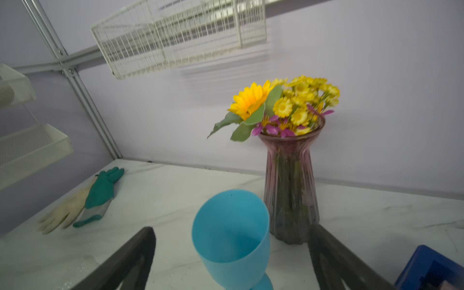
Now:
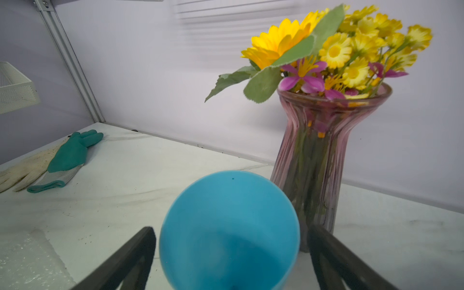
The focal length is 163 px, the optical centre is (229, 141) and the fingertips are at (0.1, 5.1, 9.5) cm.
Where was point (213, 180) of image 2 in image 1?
[217, 200]
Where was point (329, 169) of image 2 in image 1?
[301, 178]
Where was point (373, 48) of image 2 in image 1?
[305, 102]
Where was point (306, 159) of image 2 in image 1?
[283, 174]
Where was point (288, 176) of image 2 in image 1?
[274, 187]
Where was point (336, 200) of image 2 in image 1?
[313, 199]
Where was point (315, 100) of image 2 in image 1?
[276, 138]
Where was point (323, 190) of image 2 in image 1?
[300, 193]
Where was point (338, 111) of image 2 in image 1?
[294, 141]
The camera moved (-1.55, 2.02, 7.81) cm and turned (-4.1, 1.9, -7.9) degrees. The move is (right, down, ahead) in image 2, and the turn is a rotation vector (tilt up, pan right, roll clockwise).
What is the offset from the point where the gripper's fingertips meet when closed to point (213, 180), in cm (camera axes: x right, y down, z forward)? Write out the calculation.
Same point in image 1: (217, 200)
Lens distortion: small
Corrected for the turn = (217, 200) rotated by (4.1, -1.9, 7.9) degrees = (205, 185)
Parallax in x = 205 - 213 = -8 px, too small to triangulate
Estimated depth: about 14.0 cm
Right of the camera: about -1.4 cm
Down from the camera: about 3.1 cm
From the fingertips = (right, down, depth) - fingertips = (-1.4, 3.1, 14.0) - (0.1, 5.1, 9.5) = (-1.5, -2.0, 4.5) cm
Would the fingertips close on that exact spot? no
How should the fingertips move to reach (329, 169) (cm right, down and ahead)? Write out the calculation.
Same point in image 1: (301, 178)
Lens distortion: small
Corrected for the turn = (301, 178) rotated by (4.1, -1.9, 7.9) degrees = (289, 174)
Parallax in x = 289 - 329 = -40 px
Pixels from centre = 289 - 229 = 60 px
Depth = (focal length * move right - pixels from centre * move ahead) / parallax = (163 * (-1.55) - 60 * 7.81) / (-40) = (-252.65 - 468.6) / (-40) = -721.25 / (-40) = 18.0 cm
Right of the camera: about 11.0 cm
Down from the camera: about 2.9 cm
From the fingertips = (right, down, depth) - fingertips = (11.0, 2.9, 18.0) - (0.1, 5.1, 9.5) = (10.9, -2.2, 8.5) cm
Would the fingertips close on that exact spot? no
